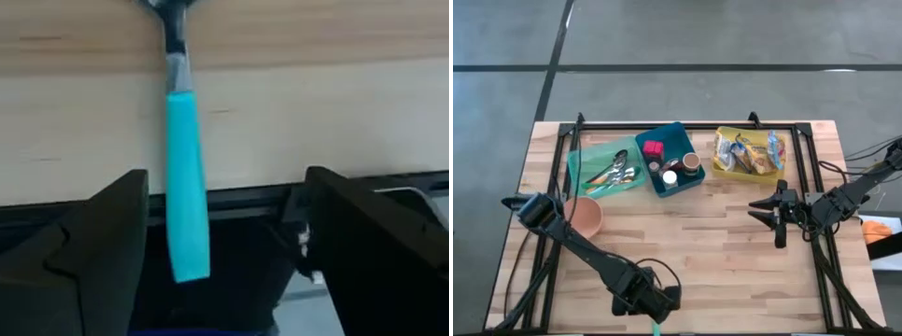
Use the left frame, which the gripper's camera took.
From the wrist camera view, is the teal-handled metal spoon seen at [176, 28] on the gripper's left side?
yes
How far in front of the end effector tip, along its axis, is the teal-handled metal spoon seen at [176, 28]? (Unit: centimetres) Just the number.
4
